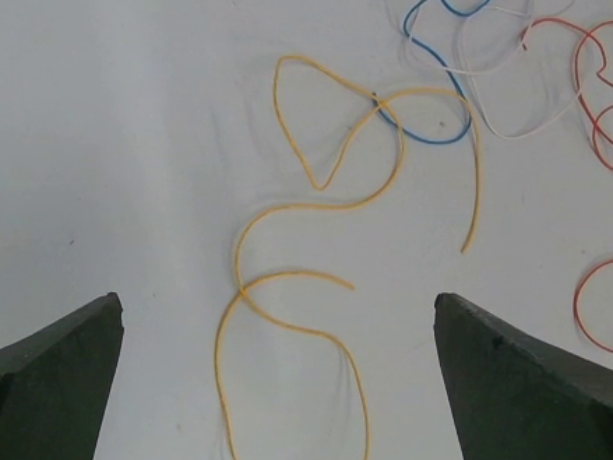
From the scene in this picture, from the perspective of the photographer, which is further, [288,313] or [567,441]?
[288,313]

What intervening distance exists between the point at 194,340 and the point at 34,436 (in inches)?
8.97

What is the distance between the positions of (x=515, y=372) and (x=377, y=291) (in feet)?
0.857

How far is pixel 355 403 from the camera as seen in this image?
346 millimetres

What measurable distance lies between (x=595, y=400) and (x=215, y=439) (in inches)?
10.86

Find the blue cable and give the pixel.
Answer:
(432, 141)

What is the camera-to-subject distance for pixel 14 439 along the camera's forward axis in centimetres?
8.7

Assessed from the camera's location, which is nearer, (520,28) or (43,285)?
(43,285)

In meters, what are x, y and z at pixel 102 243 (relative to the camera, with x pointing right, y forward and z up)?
(-0.118, 0.310, -0.008)

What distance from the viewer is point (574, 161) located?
42.0 cm

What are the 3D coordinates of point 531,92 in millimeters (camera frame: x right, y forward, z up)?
(167, 415, 102)

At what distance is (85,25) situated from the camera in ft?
1.056

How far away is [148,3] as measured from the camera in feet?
1.099

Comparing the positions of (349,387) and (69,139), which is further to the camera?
(349,387)

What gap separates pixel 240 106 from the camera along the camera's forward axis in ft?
1.133

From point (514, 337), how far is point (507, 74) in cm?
34.7

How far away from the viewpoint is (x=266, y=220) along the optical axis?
342mm

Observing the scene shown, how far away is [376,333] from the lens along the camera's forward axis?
1.167 feet

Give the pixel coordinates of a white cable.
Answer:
(514, 137)
